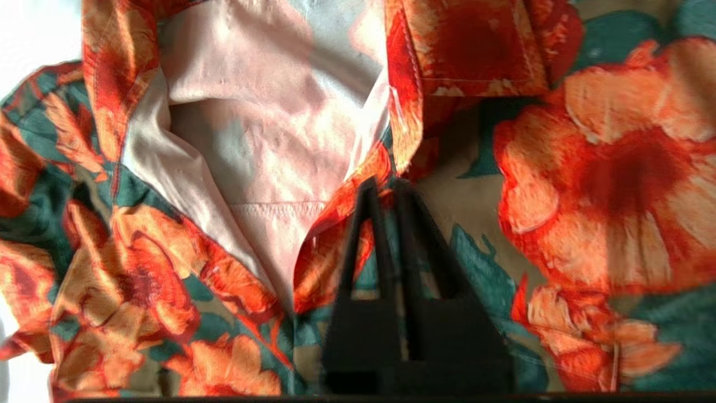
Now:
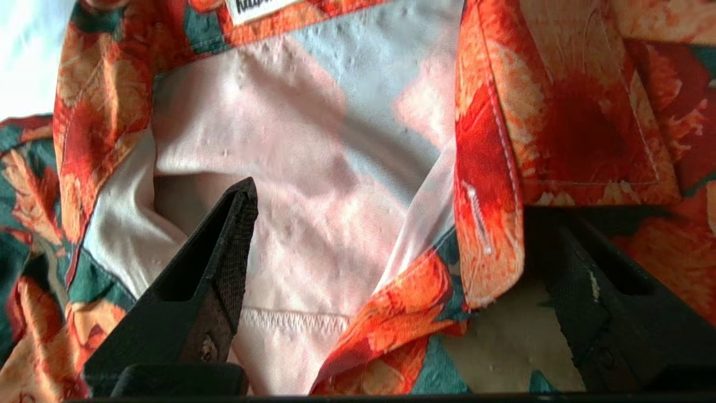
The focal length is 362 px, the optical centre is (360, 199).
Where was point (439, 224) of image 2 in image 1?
[382, 122]
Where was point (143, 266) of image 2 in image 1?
[169, 175]
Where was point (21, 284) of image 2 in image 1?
[71, 205]
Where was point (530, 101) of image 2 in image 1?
[427, 22]
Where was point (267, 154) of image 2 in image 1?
[255, 81]
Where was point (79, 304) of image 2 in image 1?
[125, 208]
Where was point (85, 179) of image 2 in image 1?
[116, 109]
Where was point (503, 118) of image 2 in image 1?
[409, 36]
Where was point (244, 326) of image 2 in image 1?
[250, 217]
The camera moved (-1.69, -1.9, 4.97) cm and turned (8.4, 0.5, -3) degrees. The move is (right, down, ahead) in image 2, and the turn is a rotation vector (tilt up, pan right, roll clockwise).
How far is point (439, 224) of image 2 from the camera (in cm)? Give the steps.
Same point in image 1: (382, 122)
Lens distortion: small
With the camera's turn undone = (382, 122) rotated by (-8.4, -0.5, 3) degrees = (381, 177)
Shift in x = 381 - 439 = -58 px
Pixels from centre = 381 - 360 = 21 px
Depth = (focal length × move right - pixels from centre × move ahead) / shift = (362 × (-1.69) - 21 × 4.97) / (-58) = (-611.78 - 104.37) / (-58) = -716.15 / (-58) = 12.3 cm
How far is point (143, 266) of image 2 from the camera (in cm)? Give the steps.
Same point in image 1: (169, 175)
Lens distortion: small
With the camera's turn undone = (169, 175) rotated by (-8.4, -0.5, 3) degrees = (165, 218)
Shift in y = 218 - 266 = -48 px
Pixels from centre = 218 - 199 = 19 px
Depth = (focal length × move down - pixels from centre × move ahead) / shift = (362 × (-1.9) - 19 × 4.97) / (-48) = (-687.8 - 94.43) / (-48) = -782.23 / (-48) = 16.3 cm
